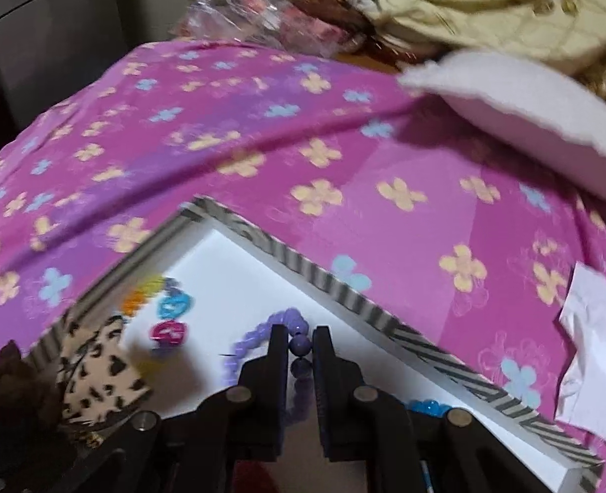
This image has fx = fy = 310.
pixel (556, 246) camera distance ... 22 centimeters
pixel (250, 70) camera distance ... 43 centimeters
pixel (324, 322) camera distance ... 18 centimeters
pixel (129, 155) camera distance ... 29 centimeters
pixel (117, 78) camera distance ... 42 centimeters
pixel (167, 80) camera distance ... 41 centimeters
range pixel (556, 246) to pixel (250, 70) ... 48 centimeters
